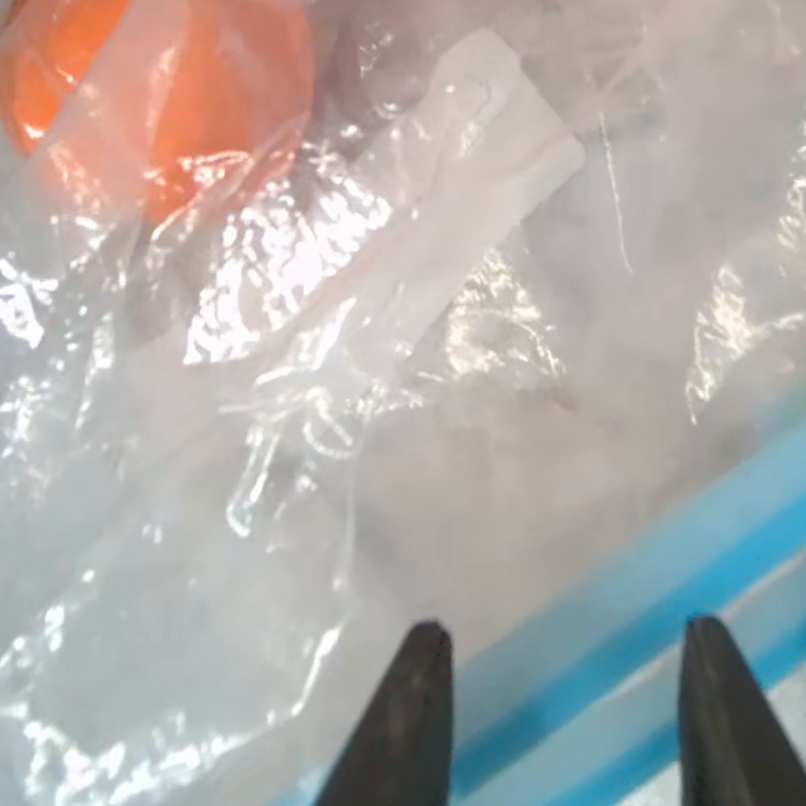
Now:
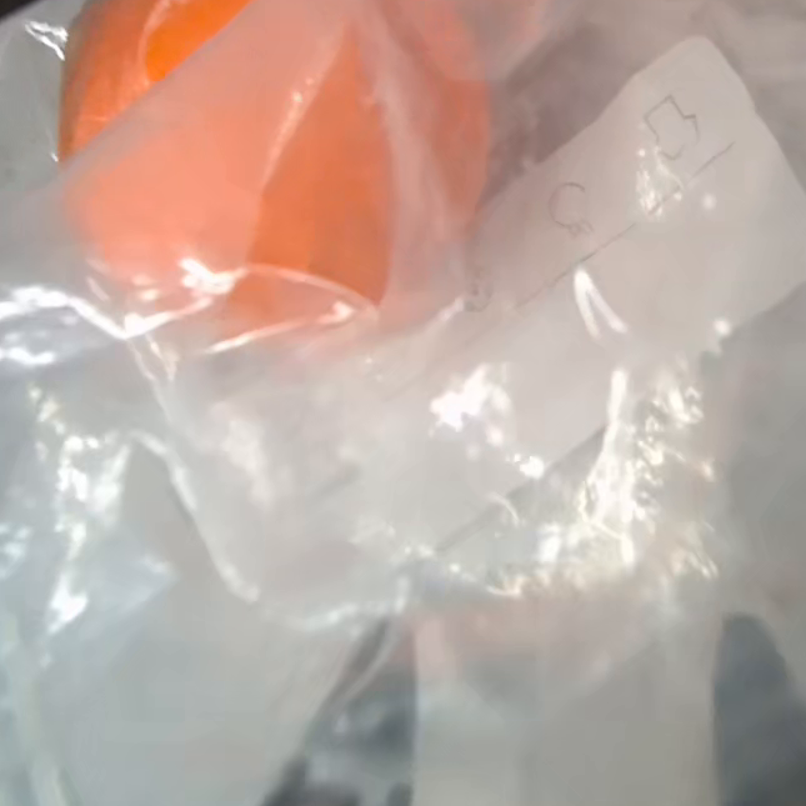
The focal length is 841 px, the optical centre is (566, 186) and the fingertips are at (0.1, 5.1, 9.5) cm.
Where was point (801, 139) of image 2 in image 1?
[557, 89]
